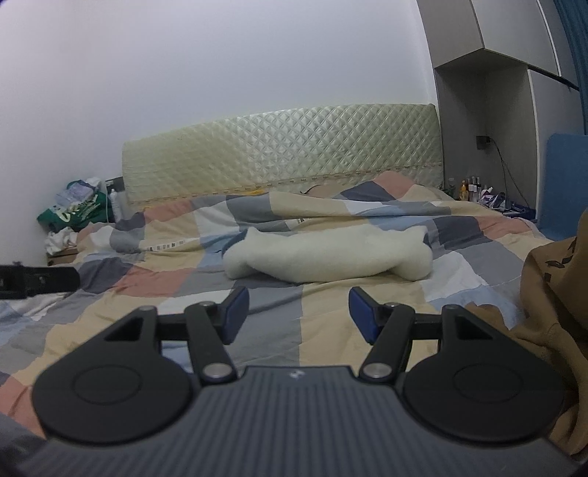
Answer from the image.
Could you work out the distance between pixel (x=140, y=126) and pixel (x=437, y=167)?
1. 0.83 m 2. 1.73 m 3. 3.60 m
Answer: 2.
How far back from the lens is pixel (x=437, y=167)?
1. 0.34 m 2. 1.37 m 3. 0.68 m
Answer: 2.
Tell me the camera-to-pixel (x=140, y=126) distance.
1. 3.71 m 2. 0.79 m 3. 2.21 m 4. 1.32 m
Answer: 4.
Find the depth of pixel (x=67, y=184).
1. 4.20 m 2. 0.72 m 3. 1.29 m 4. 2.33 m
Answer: 3.
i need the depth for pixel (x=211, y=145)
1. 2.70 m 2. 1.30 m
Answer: 2.
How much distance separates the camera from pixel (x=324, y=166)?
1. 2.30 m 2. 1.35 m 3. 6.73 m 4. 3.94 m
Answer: 2.
